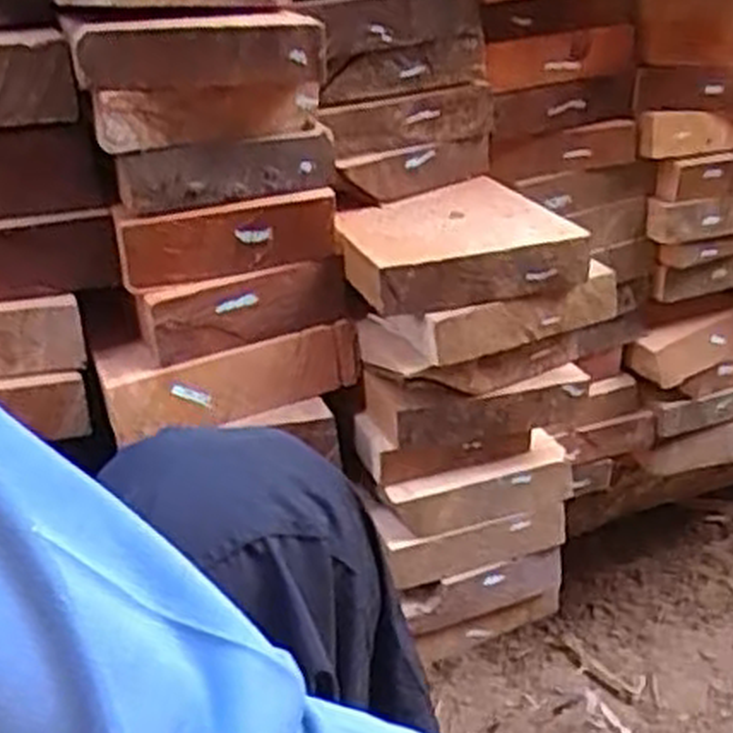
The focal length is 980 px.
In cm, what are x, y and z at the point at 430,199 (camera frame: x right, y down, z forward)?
(4.1, -10.6, 61.8)

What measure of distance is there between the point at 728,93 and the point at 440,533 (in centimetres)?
38.7

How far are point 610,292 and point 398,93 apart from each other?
178 millimetres

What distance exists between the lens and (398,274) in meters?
0.53

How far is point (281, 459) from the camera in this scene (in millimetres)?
389

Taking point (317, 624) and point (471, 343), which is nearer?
point (317, 624)

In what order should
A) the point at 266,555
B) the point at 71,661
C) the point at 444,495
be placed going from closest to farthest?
the point at 71,661
the point at 266,555
the point at 444,495

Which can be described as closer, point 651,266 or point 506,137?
point 506,137

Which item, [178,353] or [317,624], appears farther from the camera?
[178,353]

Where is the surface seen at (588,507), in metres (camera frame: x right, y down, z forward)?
(0.214, 0.136, 0.927)

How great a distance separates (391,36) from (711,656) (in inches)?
25.57

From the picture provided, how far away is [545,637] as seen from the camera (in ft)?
3.04

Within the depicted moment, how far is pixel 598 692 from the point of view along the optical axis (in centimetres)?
86.8

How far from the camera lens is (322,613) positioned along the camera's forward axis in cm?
36.3

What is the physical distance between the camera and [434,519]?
1.966 ft

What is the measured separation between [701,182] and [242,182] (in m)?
0.36

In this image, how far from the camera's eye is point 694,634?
3.044 ft

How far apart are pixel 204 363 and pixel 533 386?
0.636ft

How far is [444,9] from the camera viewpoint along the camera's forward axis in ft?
1.94

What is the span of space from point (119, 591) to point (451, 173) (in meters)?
0.41

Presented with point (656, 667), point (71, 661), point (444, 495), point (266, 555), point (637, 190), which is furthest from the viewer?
point (656, 667)

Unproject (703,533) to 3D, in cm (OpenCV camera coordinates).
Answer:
(36.9, 18.3, 104.5)

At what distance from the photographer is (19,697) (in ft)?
0.84
